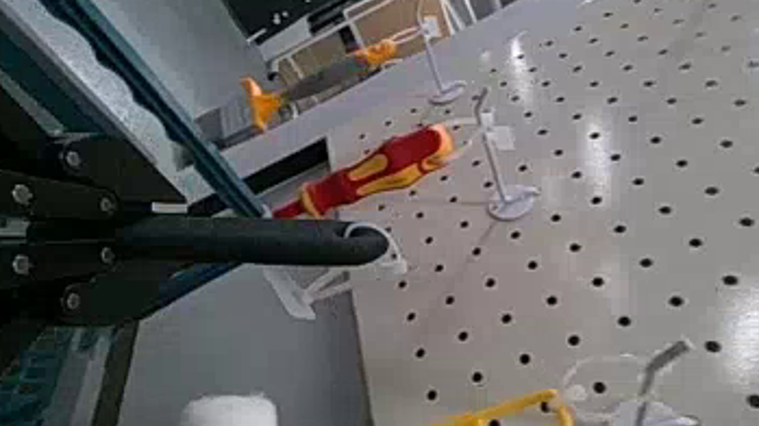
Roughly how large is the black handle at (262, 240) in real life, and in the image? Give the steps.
True span ≈ 7.2 cm
Endpoints: (116, 236), (387, 245)
Span in pixels = √((387 − 116)² + (245 − 236)²) = 271 px
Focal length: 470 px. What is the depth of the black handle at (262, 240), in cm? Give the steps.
Depth = focal length × true span ÷ span in pixels = 470 × 7.2 ÷ 271 = 12.5 cm
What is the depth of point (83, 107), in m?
0.332
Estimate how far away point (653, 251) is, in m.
0.276
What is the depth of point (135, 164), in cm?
12.7
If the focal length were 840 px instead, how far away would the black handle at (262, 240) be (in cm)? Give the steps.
Depth = focal length × true span ÷ span in pixels = 840 × 7.2 ÷ 271 = 22.3 cm
